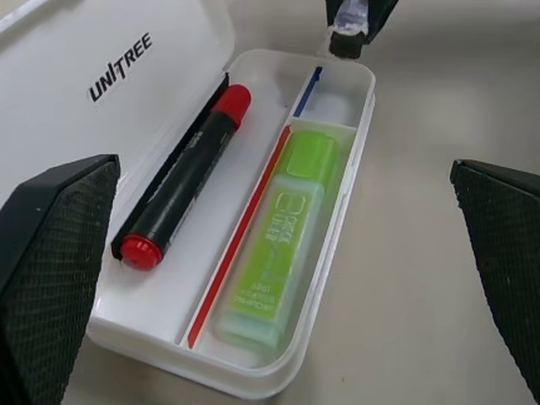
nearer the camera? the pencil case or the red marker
pencil case
